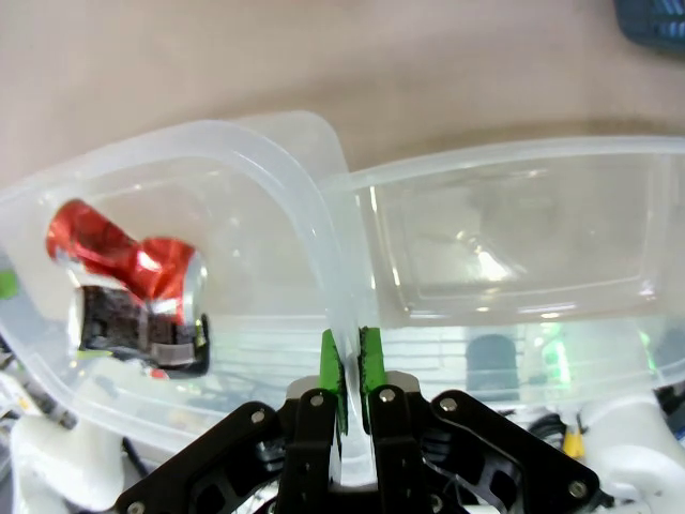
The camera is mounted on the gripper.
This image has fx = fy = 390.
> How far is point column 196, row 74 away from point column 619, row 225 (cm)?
40.9 cm
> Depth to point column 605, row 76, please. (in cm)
23.1 cm
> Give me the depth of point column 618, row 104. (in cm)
23.8 cm
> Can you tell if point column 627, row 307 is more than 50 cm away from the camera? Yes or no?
no
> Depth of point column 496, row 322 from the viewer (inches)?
14.6 in
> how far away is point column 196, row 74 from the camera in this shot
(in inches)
12.3 in
